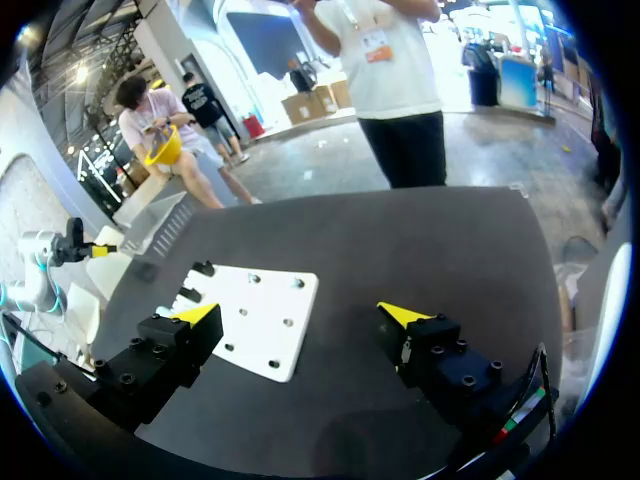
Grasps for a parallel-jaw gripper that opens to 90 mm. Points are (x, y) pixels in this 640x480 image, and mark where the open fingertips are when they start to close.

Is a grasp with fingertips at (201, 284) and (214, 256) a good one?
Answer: Yes

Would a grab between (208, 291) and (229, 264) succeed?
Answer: No

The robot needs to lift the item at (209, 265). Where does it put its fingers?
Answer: [[202, 280], [212, 260]]

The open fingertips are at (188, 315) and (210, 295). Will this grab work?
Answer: No

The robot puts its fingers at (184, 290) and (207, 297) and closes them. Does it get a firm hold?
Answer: Yes

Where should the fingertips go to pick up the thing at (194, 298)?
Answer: [[188, 306], [197, 287]]

